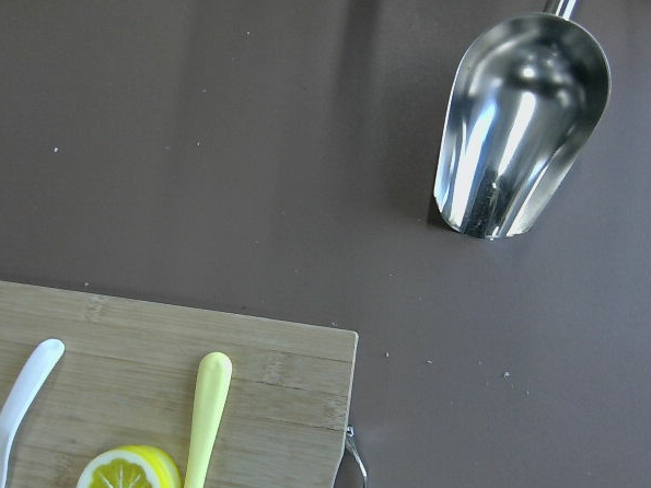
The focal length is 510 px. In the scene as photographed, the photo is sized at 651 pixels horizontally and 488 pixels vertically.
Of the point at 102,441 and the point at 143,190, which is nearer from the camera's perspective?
the point at 102,441

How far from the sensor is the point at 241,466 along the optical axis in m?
0.329

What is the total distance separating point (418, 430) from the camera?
0.339m

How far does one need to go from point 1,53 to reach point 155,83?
135 mm

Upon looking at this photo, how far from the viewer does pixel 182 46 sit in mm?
396

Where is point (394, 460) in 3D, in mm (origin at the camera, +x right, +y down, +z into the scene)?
(46, 145, 338)

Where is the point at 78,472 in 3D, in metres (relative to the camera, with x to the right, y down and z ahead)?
(-0.167, 0.154, 0.337)

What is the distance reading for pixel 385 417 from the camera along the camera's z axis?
342 mm

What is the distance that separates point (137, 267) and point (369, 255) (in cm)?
17.0

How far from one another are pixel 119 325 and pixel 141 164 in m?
0.122

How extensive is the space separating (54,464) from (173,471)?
0.085m

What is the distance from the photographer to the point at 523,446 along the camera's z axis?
1.092 ft

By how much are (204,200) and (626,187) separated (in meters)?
0.300

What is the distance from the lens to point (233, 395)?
336mm

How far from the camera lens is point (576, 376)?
337mm

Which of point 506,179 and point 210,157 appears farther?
point 210,157

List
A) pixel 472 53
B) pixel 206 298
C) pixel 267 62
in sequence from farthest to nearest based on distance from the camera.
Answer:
pixel 267 62 > pixel 206 298 > pixel 472 53

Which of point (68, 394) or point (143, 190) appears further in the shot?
point (143, 190)

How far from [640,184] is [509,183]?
0.097 m

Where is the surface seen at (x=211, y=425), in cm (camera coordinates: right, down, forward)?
(-7.4, 11.8, 32.8)

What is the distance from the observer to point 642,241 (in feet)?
1.137

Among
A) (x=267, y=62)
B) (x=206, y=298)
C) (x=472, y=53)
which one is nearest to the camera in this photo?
(x=472, y=53)

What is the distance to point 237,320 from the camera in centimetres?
34.5
